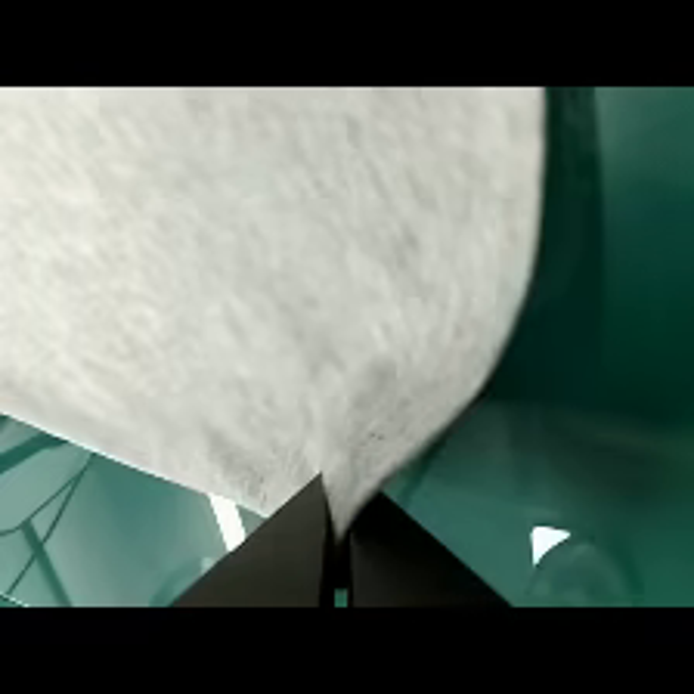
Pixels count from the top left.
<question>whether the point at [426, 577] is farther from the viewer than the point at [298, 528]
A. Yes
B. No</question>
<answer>B. No</answer>
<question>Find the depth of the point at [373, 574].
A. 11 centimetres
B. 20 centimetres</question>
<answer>A. 11 centimetres</answer>
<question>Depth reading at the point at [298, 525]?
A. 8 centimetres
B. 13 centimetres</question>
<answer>B. 13 centimetres</answer>
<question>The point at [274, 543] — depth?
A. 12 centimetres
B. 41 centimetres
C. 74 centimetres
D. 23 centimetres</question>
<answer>A. 12 centimetres</answer>
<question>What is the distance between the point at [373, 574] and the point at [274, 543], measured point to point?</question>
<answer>2 centimetres</answer>
